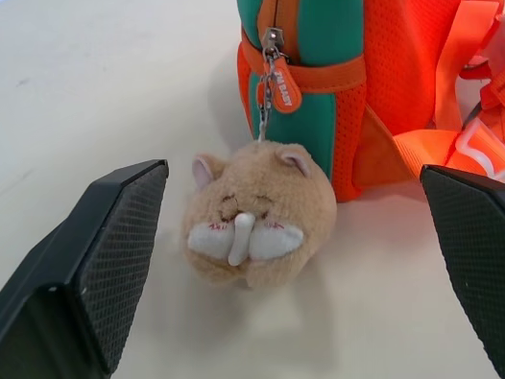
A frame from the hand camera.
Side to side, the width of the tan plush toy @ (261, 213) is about 6.0 cm.
